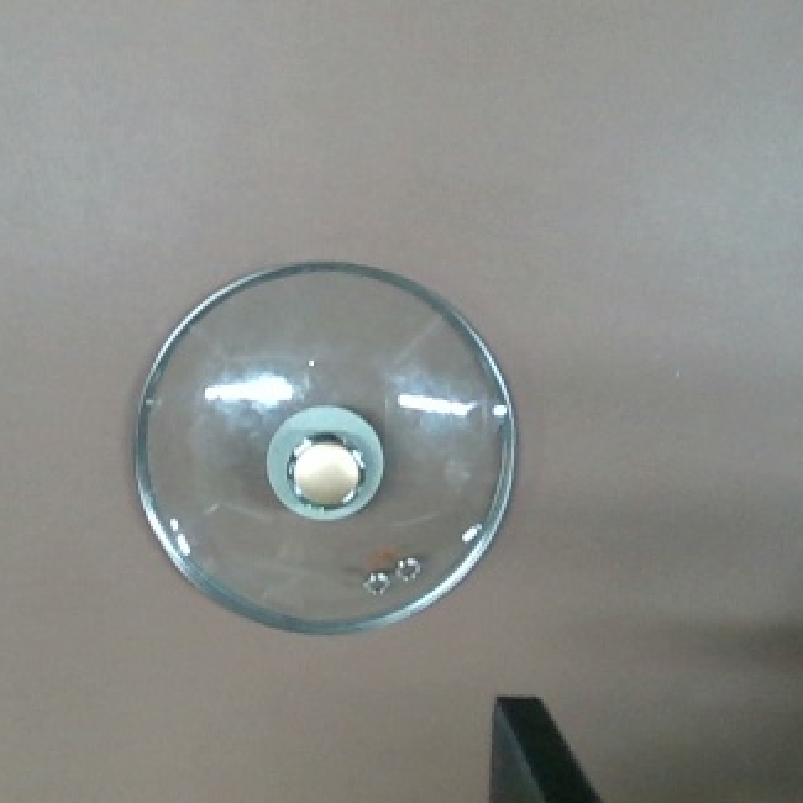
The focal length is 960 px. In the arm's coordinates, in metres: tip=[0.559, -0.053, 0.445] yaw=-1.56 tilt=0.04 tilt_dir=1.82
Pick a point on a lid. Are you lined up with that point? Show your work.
Lid: at (327, 426)
Going straight down, the gripper lands at: (283, 416)
Error right in the picture ≈ 0.027 m
Error up in the picture ≈ -0.001 m
Picture right, in the arm's axes = (cos(yaw), sin(yaw)) = (cos(-1.56), sin(-1.56)) = (0.011, -1.000)
Picture up, in the arm's axes = (-sin(yaw), cos(yaw)) = (1.000, 0.011)
Move = error right × picture right + error up × picture up = 0.027 × (0.011, -1.000) + (-0.001) × (1.000, 0.011) = (-0.001, -0.027) m
Target = tip + move = (0.559, -0.053) + (-0.001, -0.027) = (0.558, -0.080) m
Distance to move = √((-0.001)² + (-0.027)²) = 0.027 m
Lined up (within 0.02 m)? 0.027 ≥ 0.02, so no
